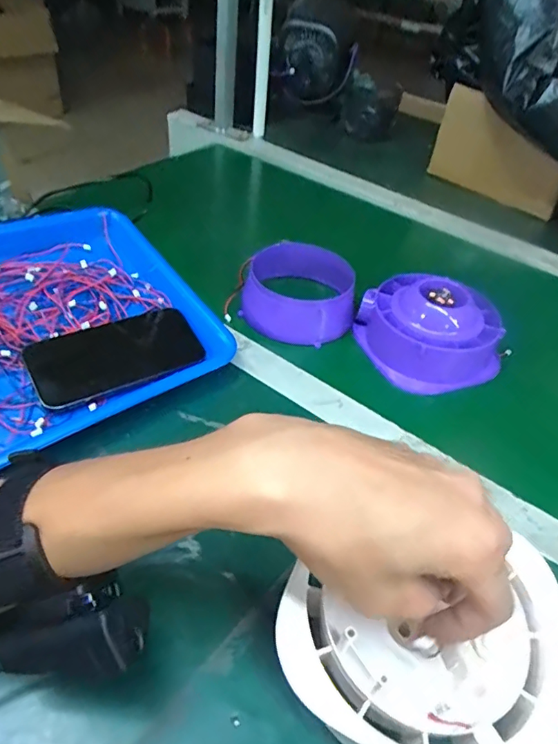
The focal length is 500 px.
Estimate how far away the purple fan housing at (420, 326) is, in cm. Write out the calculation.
Edges: (353, 332), (505, 332)
True span across the view ≈ 15.8 cm
Apparent span = 505 - 353 = 152 px
Distance = focal length · true span / apparent span = 500 · 15.8 / 152 = 52.0 cm
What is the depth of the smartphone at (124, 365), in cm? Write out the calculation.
Edges: (31, 382), (195, 335)
True span across the view ≈ 14.8 cm
Apparent span = √((195 - 31)² + (382 - 335)²) = 171 px
Distance = focal length · true span / apparent span = 500 · 14.8 / 171 = 43.3 cm
